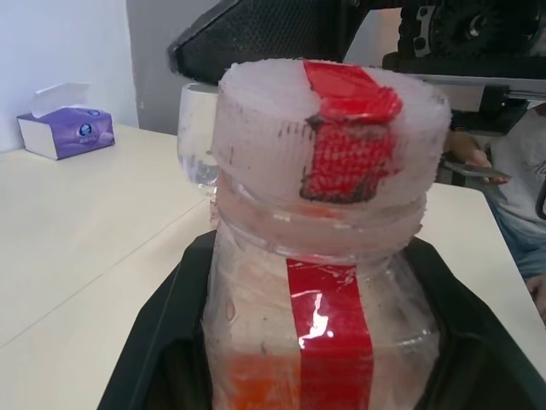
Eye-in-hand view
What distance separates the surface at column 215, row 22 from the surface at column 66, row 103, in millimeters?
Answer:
622
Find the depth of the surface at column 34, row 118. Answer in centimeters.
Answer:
55.2
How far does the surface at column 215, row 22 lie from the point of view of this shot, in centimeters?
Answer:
7.9
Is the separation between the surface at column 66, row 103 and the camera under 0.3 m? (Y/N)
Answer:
N
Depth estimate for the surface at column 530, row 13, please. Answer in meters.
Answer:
0.099
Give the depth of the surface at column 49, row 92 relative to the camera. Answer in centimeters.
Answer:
55.0
